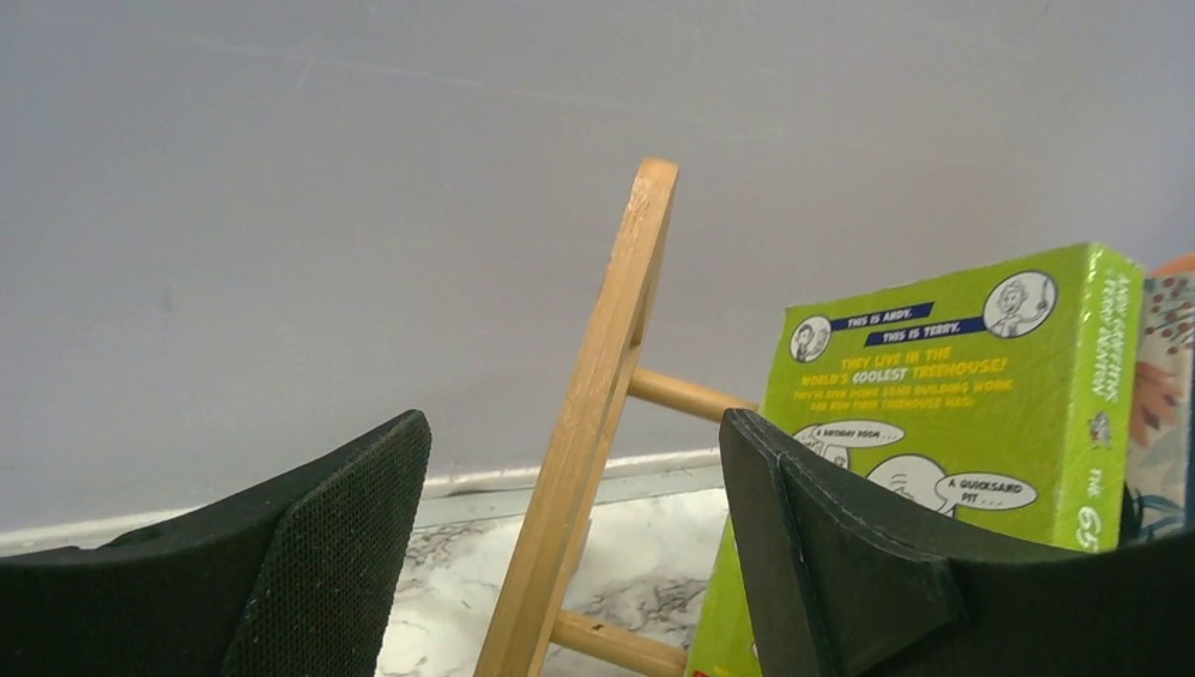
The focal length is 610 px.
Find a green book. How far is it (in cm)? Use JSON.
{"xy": [951, 377], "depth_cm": 20.1}
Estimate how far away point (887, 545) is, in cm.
6.8
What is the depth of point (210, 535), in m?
0.07
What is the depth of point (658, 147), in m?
0.32
